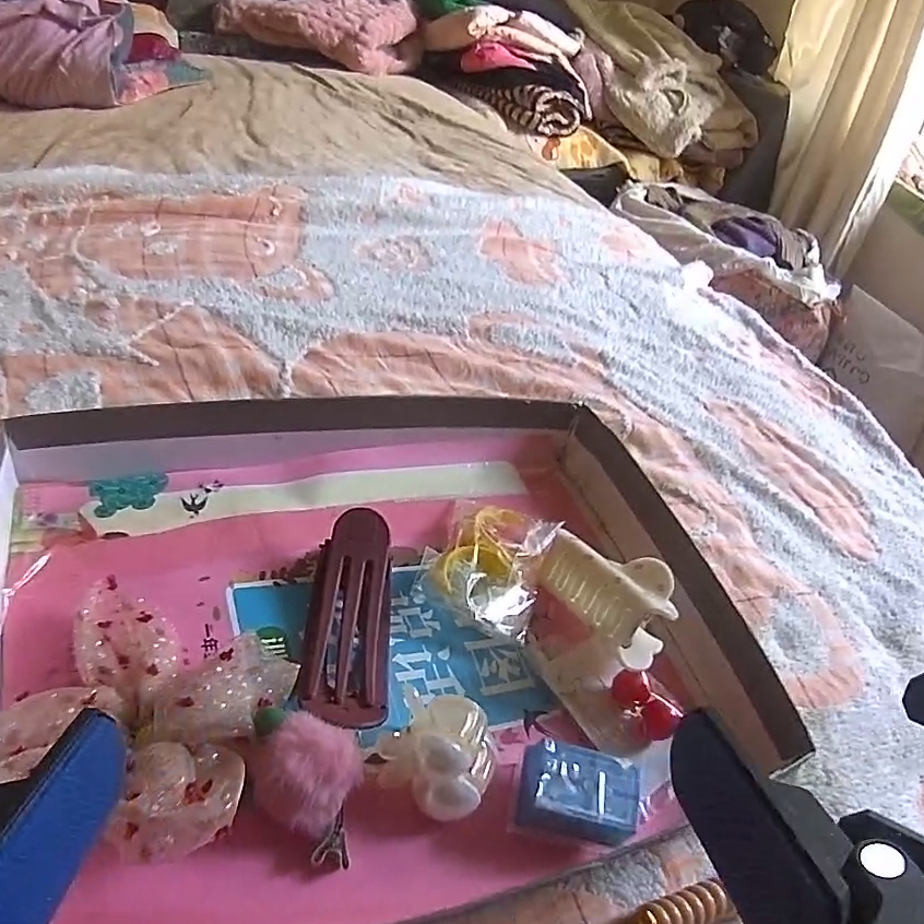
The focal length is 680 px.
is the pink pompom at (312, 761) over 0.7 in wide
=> Yes
